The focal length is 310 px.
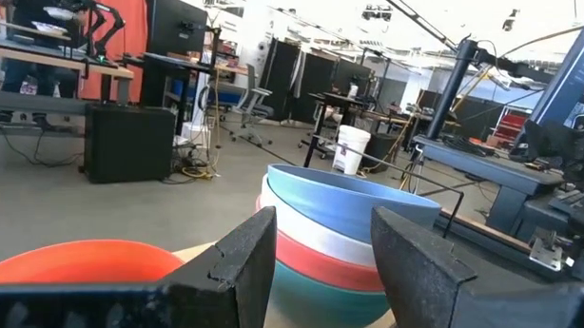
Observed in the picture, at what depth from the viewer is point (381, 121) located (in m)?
5.139

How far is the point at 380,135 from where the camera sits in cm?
478.5

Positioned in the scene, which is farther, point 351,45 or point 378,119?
point 351,45

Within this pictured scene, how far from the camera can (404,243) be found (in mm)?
79

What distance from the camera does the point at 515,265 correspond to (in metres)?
0.617

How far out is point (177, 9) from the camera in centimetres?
282.8

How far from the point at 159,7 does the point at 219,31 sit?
0.630 m

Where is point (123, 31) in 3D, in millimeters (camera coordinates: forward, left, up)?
(2826, 1546, 1211)

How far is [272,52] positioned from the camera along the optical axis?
5565mm

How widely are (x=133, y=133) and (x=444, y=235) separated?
234.4 cm

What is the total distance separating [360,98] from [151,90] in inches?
125.56

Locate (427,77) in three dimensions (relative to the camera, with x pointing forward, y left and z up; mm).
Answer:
(5590, -2486, 1585)

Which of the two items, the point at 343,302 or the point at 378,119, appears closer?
the point at 343,302

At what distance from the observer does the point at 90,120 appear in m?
2.220

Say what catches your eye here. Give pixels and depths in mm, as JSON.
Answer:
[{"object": "plain orange-red round bowl", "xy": [80, 260], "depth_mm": 197}]

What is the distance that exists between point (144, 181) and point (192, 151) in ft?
3.298

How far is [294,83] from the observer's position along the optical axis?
5879mm
